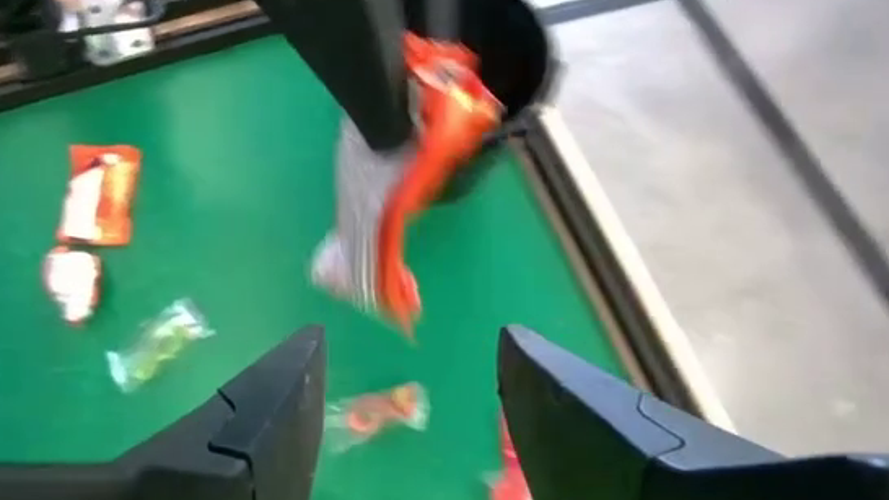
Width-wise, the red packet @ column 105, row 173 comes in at 5 cm.
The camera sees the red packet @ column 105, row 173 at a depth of 43 cm.
